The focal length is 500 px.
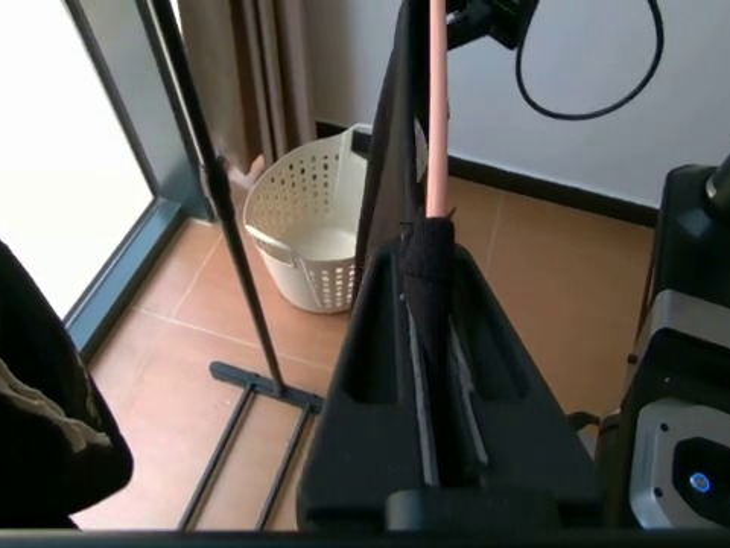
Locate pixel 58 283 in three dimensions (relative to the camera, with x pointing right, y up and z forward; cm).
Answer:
(-80.5, -2.6, 131.2)

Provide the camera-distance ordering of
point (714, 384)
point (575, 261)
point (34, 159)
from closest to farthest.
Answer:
1. point (714, 384)
2. point (34, 159)
3. point (575, 261)

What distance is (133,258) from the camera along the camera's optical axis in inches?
57.18

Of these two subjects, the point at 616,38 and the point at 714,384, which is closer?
the point at 714,384

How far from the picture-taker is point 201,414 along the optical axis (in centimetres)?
126.3

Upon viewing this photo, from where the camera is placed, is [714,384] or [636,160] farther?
[636,160]

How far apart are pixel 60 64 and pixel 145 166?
396 millimetres

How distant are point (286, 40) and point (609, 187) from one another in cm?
109.2

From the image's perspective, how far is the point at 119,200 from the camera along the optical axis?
1.412 metres

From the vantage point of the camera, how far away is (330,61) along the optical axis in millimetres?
1476

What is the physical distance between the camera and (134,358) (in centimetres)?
134.4

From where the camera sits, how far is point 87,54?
1139 mm

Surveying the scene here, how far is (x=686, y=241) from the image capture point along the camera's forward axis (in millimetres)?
548

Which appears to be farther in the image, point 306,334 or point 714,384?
point 306,334

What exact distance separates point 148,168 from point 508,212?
114.1cm

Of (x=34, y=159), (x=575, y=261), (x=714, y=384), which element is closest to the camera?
(x=714, y=384)

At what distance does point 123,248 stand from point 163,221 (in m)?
0.141

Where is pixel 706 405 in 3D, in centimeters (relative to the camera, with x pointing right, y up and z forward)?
(33.9, -13.1, 47.0)

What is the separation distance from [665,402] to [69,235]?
1364 millimetres

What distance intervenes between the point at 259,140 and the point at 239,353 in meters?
0.652

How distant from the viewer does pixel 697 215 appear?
56.3 cm

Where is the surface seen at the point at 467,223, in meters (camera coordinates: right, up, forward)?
(0.340, 0.169, 1.620)

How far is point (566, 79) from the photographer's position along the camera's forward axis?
1.344 metres
